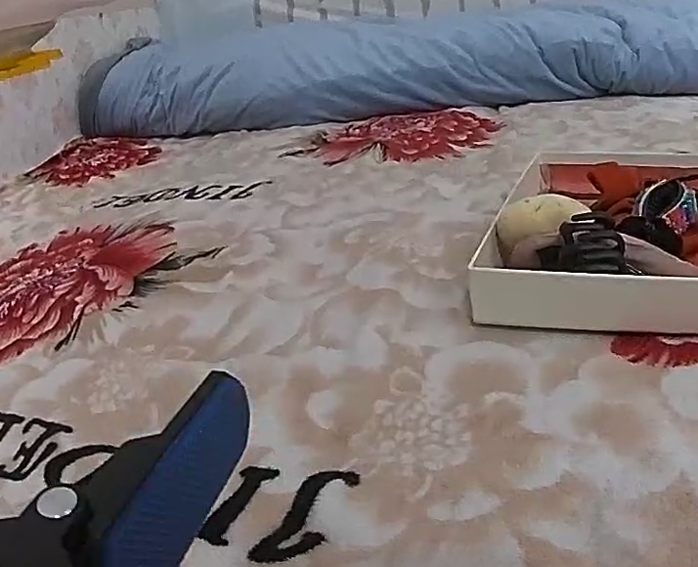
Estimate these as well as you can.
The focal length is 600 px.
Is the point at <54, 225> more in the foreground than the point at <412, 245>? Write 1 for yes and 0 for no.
0
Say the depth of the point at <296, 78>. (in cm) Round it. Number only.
96
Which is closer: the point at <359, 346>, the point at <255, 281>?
point at <359, 346>
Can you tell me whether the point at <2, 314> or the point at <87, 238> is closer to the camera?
point at <2, 314>
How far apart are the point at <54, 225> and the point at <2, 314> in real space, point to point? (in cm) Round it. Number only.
26
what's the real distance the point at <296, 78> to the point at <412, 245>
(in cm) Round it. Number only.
61
